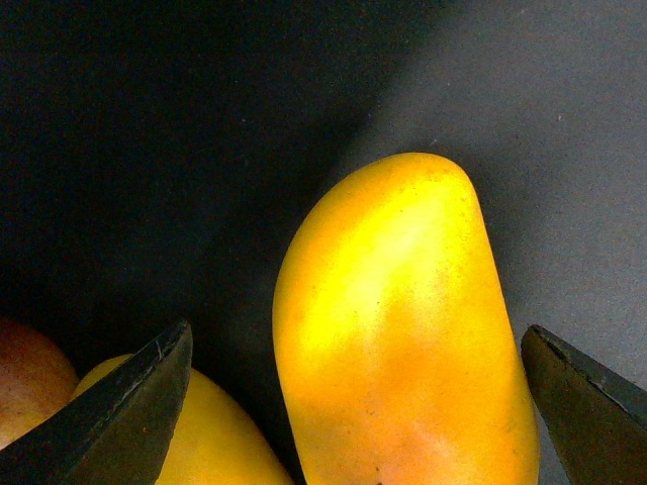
How far am I from the orange-yellow fruit @ (405,386), measured at the fingertips? Answer in a sentence.

The distance separating the orange-yellow fruit @ (405,386) from the fingertips is 2.1 cm.

